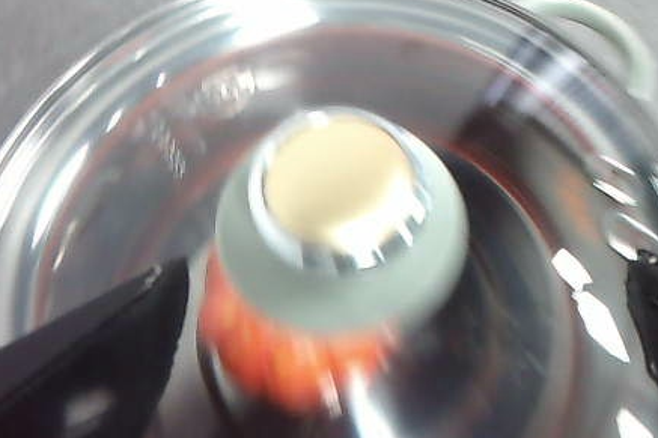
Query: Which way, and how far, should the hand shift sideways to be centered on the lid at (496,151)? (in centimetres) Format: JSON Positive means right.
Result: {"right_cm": 3.4}
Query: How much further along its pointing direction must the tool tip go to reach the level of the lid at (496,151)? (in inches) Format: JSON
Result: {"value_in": 5.4}
